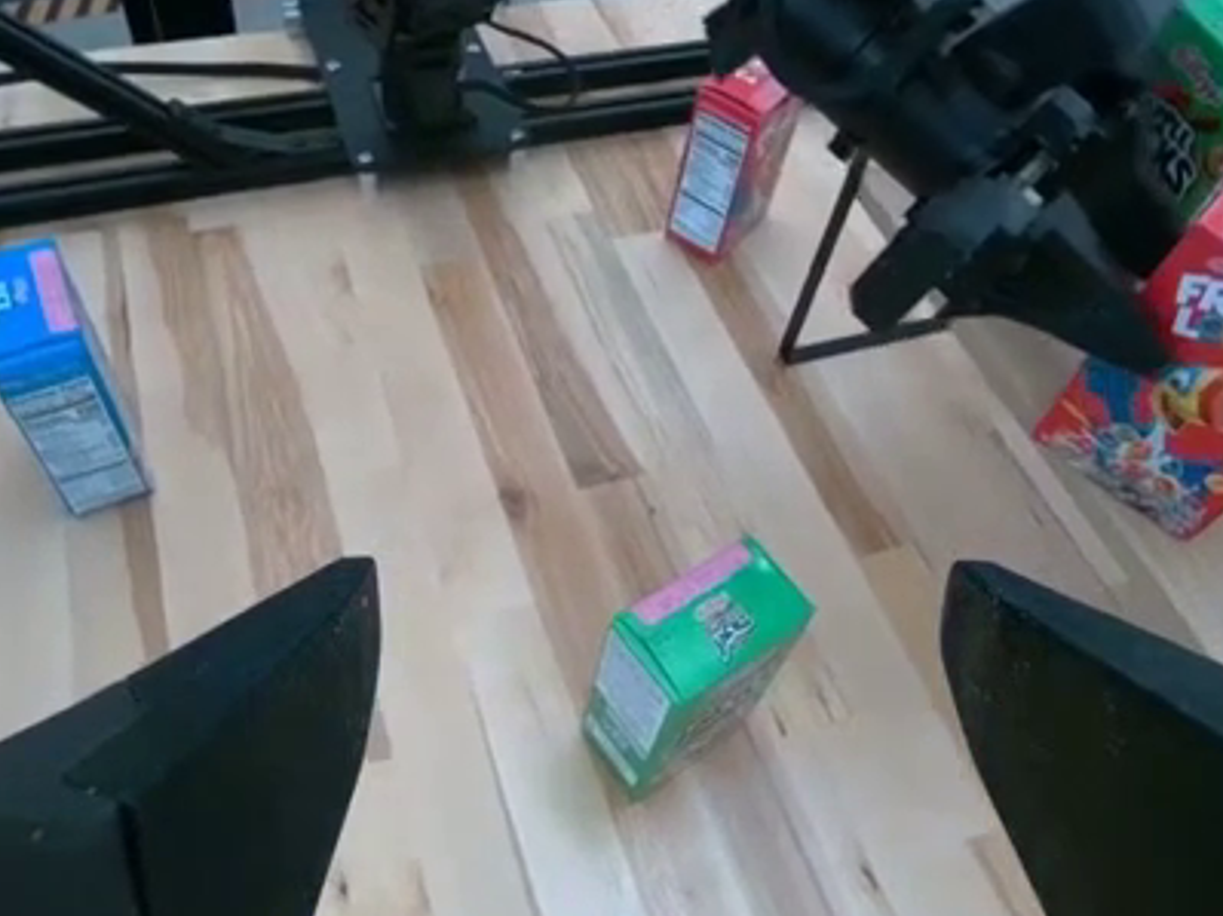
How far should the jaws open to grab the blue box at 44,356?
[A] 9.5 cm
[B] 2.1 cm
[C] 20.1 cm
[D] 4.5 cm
[D] 4.5 cm

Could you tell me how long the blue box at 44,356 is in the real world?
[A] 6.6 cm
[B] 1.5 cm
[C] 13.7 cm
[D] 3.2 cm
[C] 13.7 cm

